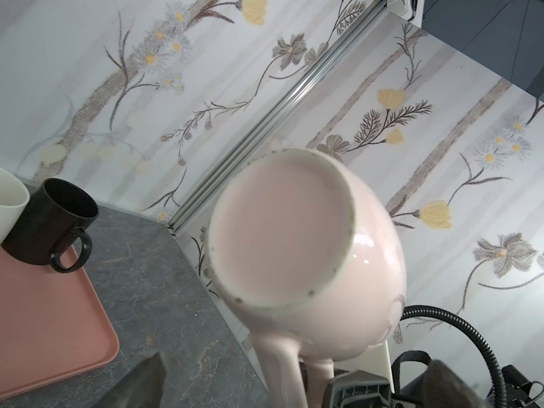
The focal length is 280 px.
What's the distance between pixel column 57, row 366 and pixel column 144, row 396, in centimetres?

38.3 centimetres

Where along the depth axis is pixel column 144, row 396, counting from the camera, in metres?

0.084 metres

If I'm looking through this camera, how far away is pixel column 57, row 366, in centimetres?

36.3 centimetres

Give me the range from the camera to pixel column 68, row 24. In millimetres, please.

502 millimetres

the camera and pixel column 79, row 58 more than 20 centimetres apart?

Yep

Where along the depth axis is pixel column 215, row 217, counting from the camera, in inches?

4.0 inches

